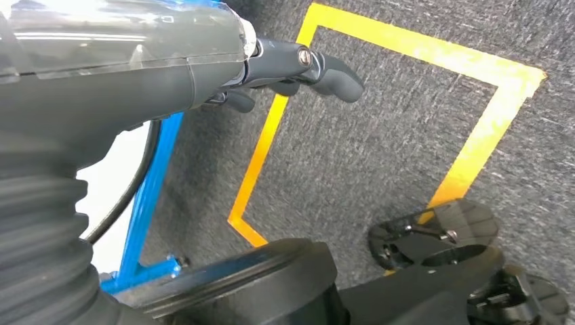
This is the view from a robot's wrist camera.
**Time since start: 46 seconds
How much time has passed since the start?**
46 seconds

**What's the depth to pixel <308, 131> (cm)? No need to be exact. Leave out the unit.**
78

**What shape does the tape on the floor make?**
The tape makes a four-sided outline, like a square or rectangle.

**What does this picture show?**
It shows dark robot parts, including a hand with fingers, above a grey carpet marked with yellow tape, with a blue frame at the left.

